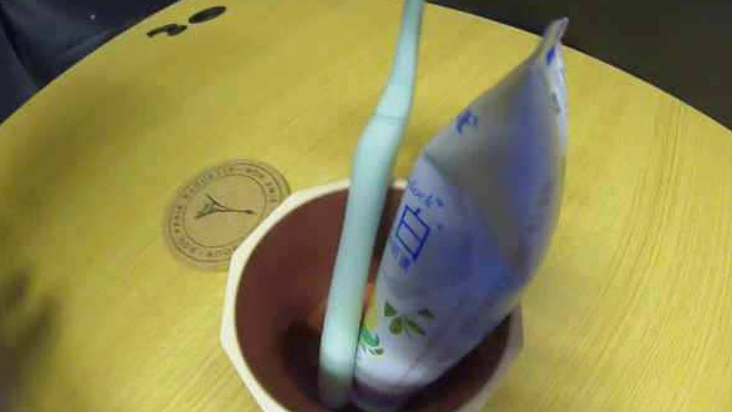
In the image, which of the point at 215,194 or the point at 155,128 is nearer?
the point at 215,194

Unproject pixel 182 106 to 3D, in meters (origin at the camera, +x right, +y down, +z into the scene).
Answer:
(-0.173, -0.112, 0.346)

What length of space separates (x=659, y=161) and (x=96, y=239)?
435mm

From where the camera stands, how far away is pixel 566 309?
0.193 meters

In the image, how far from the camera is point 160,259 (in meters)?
0.230

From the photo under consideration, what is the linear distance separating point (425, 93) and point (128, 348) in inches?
11.85

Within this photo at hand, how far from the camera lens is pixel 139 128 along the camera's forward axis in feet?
1.091

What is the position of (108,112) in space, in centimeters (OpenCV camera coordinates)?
(-28.1, -12.5, 36.8)

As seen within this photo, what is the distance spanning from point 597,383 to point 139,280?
273 millimetres

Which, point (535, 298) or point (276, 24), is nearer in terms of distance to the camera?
point (535, 298)

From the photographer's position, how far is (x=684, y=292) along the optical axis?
0.616ft

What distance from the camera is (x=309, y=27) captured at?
42.5 cm

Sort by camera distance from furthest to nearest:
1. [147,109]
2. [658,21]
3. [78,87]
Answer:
[78,87], [147,109], [658,21]

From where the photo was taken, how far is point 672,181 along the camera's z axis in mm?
243

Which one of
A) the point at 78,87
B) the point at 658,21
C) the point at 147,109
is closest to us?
the point at 658,21

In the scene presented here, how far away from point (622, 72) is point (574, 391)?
13.67 inches

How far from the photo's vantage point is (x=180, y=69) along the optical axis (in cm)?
40.3

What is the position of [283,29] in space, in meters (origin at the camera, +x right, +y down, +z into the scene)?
(-0.096, -0.240, 0.430)

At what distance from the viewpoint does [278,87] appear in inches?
13.45

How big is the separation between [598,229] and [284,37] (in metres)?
0.382

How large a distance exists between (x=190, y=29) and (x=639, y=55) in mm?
554

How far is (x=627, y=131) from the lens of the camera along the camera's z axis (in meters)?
0.278

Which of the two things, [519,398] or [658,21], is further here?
[658,21]
